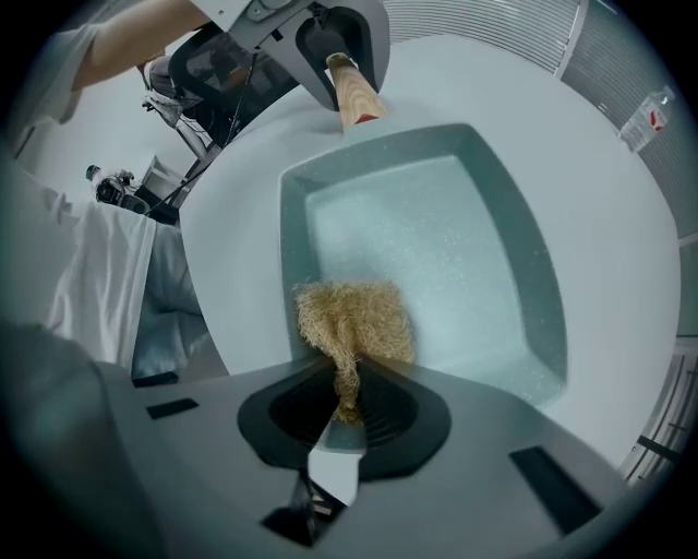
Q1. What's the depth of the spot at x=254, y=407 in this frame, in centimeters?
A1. 4.2

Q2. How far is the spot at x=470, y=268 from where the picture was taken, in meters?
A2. 0.093

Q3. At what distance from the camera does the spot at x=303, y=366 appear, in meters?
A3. 0.083

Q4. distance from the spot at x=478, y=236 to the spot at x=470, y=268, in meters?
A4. 0.024

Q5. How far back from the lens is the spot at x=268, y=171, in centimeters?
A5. 17.4

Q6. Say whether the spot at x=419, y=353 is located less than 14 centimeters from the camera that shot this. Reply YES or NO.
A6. YES.

